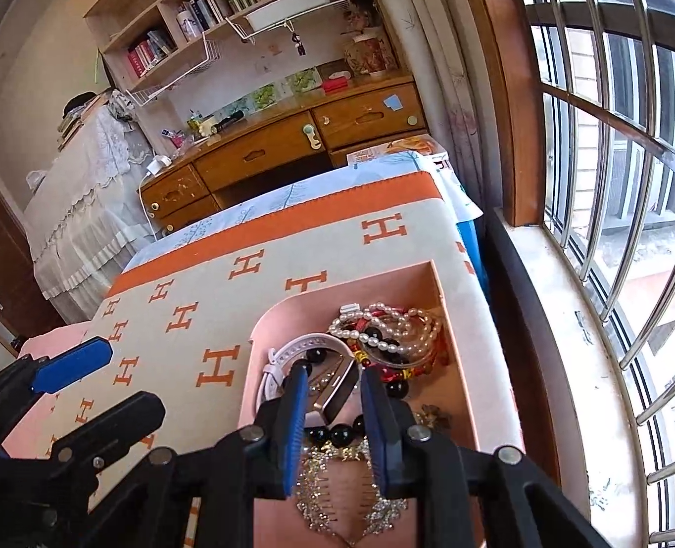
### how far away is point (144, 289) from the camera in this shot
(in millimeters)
Around 453 millimeters

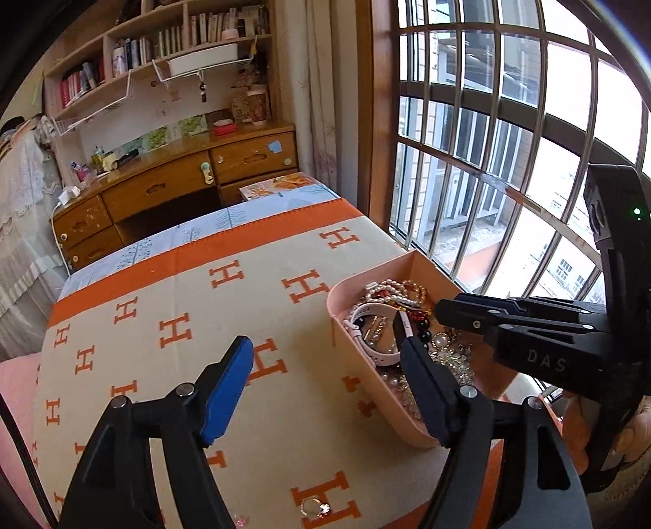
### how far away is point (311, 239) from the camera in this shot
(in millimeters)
Around 378 millimeters

